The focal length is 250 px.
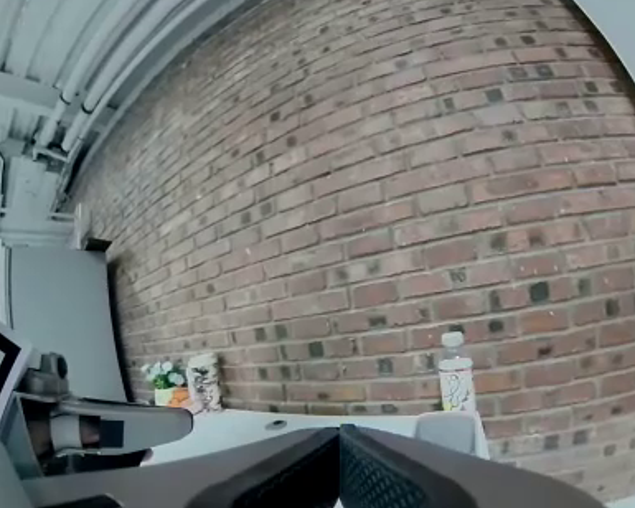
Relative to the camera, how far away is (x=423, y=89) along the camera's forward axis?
558 millimetres

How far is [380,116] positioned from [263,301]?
58.1 cm

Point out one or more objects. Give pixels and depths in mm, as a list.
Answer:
- container [454, 434]: 260 mm

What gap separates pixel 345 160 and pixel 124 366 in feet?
4.906

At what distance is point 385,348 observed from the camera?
1.722ft

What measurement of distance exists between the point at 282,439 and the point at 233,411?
75.6 centimetres

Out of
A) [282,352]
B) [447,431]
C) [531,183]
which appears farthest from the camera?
[282,352]

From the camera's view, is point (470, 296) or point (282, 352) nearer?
point (470, 296)

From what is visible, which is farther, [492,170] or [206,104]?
[206,104]

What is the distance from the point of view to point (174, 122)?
3.432 feet

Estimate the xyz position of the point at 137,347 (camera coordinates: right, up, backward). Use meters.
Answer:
(-0.896, -0.416, -1.043)

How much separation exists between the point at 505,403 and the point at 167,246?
1.208 metres

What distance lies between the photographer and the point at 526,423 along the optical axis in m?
0.349

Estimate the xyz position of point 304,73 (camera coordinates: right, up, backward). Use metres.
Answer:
(-0.050, 0.570, -0.730)

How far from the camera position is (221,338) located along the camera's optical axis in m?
0.762

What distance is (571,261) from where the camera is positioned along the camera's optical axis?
0.368 m

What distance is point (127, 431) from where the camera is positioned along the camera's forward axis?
120mm

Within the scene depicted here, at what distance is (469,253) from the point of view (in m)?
0.471
